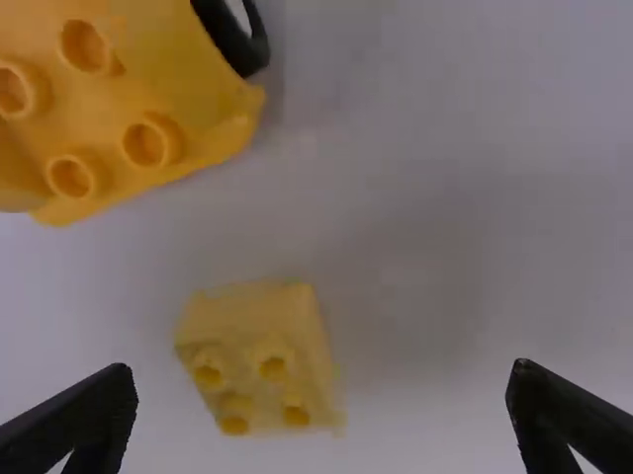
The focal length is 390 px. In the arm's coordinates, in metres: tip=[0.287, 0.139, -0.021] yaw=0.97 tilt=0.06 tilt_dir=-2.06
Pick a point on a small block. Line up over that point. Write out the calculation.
Small block: pixel (259, 360)
Going straight down, the gripper lands at: (320, 382)
Error right in the picture ≈ -0.014 m
Error up in the picture ≈ 0.008 m
Picture right, in the arm's axes = (cos(yaw), sin(yaw)) = (cos(0.97), sin(0.97)) = (0.565, 0.825)
Picture up, in the arm's axes = (-sin(yaw), cos(yaw)) = (-0.825, 0.565)
Move = error right * picture right + error up * picture up = -0.014 * (0.565, 0.825) + 0.008 * (-0.825, 0.565) = (-0.015, -0.007) m
Target = tip + move = (0.287, 0.139) + (-0.015, -0.007) = (0.272, 0.132) m
Distance to move = sqrt((-0.015)^2 + (-0.007)^2) = 0.017 m
Lined up to begin with (within 0.02 m)? 0.017 < 0.02, so yes
